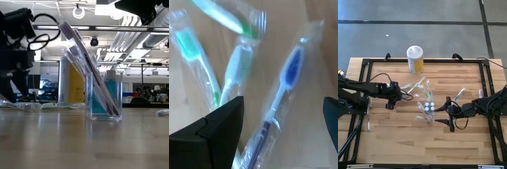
Verify: TCP axis passes within 2 centimetres of the blue-headed brush @ 284,84. -> Yes.
What's the z-distance of the blue-headed brush @ 284,84 from the camera in centimeters? Roughly is fine. -> 12 centimetres.
